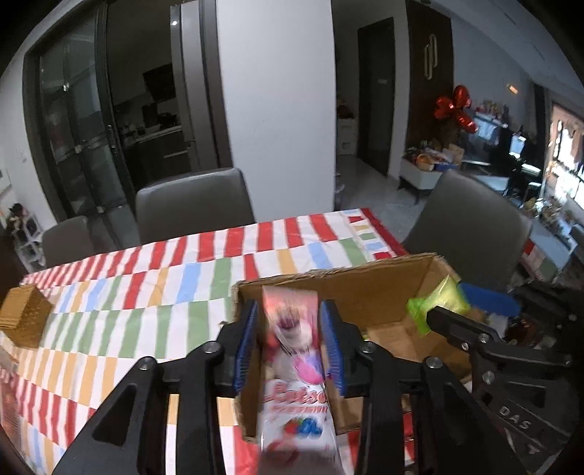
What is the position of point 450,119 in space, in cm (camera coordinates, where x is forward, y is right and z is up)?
(165.9, 175.8, 140.3)

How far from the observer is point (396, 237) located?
166.6 centimetres

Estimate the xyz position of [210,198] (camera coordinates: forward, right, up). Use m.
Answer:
(0.618, -0.231, 0.146)

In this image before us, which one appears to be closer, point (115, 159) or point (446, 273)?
point (446, 273)

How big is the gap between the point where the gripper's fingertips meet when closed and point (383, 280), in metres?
0.148

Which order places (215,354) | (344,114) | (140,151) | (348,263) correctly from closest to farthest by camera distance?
(215,354) < (348,263) < (140,151) < (344,114)

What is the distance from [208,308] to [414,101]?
2.498 m

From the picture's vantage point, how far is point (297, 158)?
122.3 cm

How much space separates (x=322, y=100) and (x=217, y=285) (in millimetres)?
1113

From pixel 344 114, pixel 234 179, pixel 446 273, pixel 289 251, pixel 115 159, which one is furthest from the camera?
pixel 344 114

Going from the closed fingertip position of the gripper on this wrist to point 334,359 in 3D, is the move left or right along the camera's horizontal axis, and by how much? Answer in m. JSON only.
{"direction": "right", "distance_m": 0.018}

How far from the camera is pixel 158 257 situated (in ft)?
1.579

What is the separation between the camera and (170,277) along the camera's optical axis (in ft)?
1.402

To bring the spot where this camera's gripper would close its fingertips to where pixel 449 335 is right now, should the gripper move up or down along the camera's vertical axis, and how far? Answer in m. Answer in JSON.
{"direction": "down", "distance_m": 0.018}

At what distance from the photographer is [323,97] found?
1.008 m

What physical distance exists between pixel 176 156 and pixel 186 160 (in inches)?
6.53

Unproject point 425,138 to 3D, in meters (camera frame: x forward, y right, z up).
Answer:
(1.925, 1.508, 1.215)

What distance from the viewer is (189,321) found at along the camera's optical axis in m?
0.346

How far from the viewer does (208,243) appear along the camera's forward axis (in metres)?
0.507

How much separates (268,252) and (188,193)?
1.087ft

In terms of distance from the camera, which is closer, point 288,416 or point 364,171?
point 288,416

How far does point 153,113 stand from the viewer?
2.525 meters

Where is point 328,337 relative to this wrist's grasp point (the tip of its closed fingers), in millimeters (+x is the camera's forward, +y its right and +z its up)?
(-36, 18, -5)

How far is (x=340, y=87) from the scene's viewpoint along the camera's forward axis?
9.726 ft

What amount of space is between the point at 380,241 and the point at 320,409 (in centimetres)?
45.6

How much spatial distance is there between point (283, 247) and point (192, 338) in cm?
26.5

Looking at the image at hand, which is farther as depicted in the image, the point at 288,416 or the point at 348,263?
the point at 348,263
